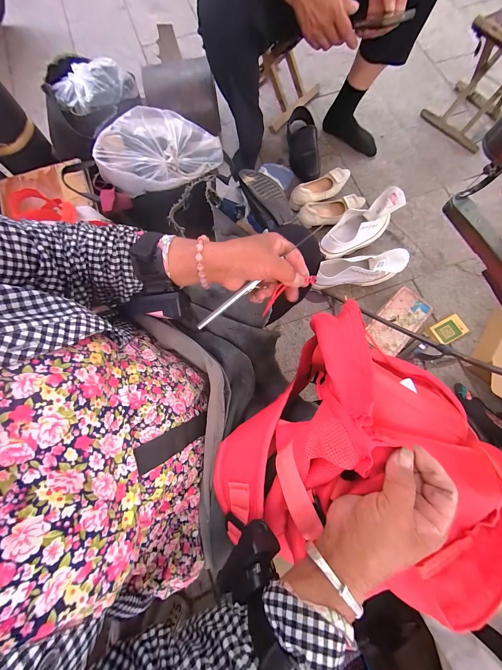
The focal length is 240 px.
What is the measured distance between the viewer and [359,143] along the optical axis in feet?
2.90

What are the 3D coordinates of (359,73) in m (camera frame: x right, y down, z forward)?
(0.324, -0.785, 0.713)

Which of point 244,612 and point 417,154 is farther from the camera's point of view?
point 417,154

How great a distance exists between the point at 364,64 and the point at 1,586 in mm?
1167

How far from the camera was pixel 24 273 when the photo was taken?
220 mm

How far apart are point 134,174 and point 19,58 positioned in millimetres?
1474

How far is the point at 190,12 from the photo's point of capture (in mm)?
1140

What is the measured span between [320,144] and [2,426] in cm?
117.2

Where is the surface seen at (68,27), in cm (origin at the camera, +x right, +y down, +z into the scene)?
(-84.9, -143.4, 110.8)

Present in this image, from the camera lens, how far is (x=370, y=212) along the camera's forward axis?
74.1cm

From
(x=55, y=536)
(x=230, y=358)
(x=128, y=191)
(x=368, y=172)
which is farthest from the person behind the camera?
(x=368, y=172)

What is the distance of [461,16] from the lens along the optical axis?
0.93 m

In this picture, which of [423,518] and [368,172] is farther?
[368,172]

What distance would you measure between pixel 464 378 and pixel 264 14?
104.2cm

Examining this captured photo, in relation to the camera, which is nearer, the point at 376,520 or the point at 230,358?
the point at 376,520

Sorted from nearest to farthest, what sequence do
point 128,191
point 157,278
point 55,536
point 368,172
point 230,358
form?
1. point 55,536
2. point 157,278
3. point 230,358
4. point 128,191
5. point 368,172

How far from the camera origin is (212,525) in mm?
280

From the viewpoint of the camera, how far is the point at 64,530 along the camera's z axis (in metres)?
0.16

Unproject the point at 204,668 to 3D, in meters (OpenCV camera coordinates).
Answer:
(-0.035, 0.250, 0.178)

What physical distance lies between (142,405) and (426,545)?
0.875 ft

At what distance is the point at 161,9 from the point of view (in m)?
1.07

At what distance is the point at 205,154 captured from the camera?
0.63 metres

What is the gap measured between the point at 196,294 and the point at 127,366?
0.14m
